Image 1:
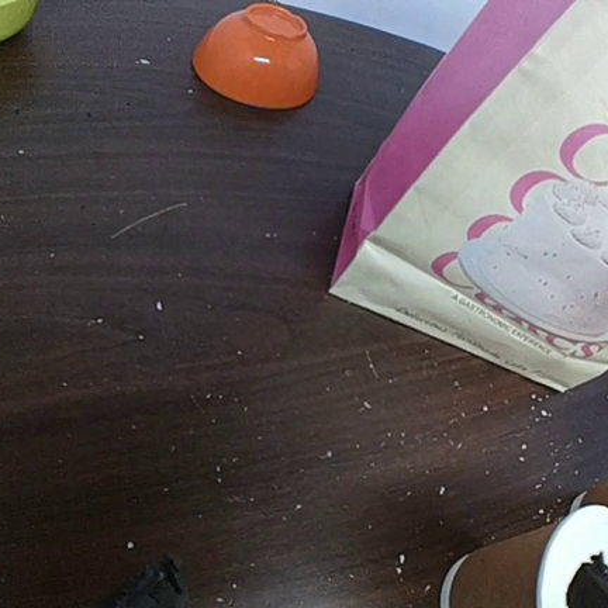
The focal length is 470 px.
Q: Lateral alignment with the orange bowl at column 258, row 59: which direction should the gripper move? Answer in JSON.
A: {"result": "left"}
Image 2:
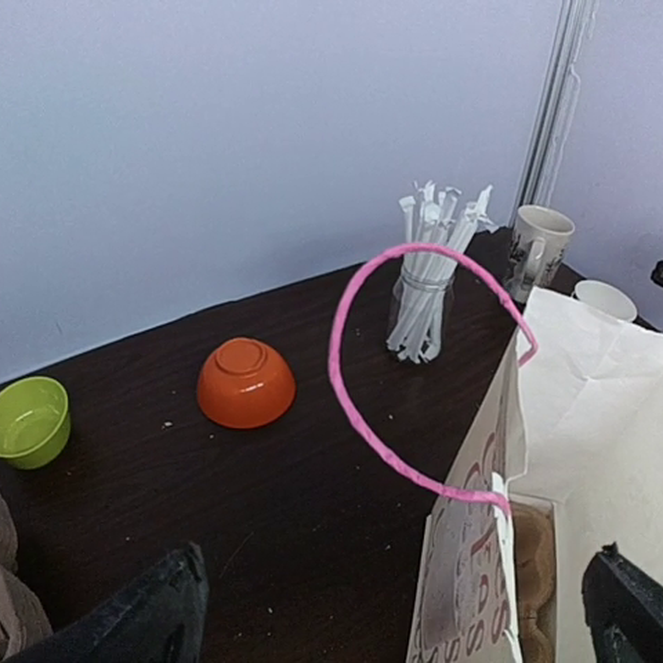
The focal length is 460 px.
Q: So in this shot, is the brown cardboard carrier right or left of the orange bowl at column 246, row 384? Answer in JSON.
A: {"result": "right"}
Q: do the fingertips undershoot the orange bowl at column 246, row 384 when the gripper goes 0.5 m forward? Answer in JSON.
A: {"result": false}
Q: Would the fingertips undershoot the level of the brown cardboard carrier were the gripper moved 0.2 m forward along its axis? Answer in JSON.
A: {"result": false}
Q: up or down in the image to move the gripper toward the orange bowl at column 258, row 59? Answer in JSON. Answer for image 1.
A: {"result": "up"}
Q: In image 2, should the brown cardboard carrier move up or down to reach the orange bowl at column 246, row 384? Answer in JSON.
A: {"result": "up"}
